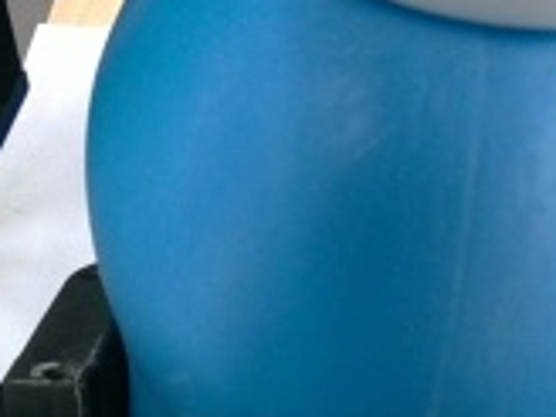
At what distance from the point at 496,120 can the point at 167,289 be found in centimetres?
2.5

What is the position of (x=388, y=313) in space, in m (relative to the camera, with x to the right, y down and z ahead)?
(0.007, 0.007, 0.049)

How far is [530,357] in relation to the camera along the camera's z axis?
50 mm

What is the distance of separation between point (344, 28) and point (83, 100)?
0.448 meters

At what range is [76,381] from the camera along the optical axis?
74 millimetres

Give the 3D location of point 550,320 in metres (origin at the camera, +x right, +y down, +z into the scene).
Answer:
(0.018, 0.008, 0.050)

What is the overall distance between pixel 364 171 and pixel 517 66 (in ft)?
0.036

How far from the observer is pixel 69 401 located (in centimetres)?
7.3

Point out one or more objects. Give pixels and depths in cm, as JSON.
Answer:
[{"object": "blue bottle", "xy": [401, 235], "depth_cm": 4.8}]

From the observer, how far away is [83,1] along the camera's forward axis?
575mm

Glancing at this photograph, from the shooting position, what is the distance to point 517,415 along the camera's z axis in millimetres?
51

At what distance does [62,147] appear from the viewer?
0.438 meters

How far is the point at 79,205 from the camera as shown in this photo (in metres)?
0.406

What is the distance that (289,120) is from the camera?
0.159ft
